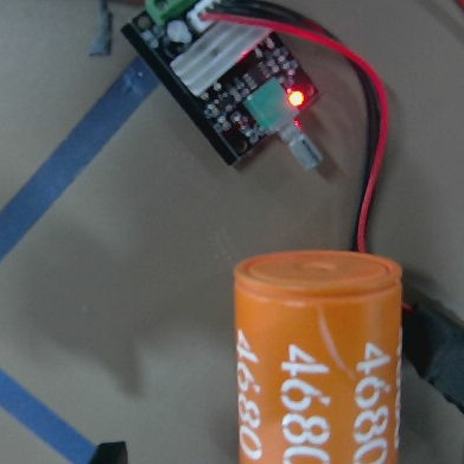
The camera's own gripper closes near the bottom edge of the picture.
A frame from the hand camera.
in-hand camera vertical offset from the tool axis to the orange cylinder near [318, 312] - 46 mm up
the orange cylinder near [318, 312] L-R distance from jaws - 5 mm right
